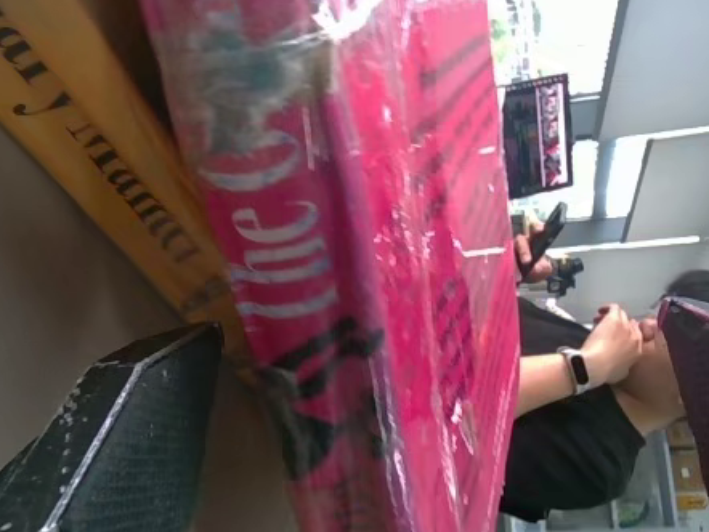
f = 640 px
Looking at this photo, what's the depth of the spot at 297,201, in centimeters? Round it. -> 8
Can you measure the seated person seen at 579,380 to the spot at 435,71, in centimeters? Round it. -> 90
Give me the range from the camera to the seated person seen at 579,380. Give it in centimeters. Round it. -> 94
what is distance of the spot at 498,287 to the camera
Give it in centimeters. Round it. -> 19
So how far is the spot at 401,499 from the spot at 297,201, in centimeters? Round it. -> 5
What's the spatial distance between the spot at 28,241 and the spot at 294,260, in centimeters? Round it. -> 5
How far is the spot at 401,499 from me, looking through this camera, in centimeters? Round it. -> 10
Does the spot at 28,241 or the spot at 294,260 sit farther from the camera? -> spot at 28,241
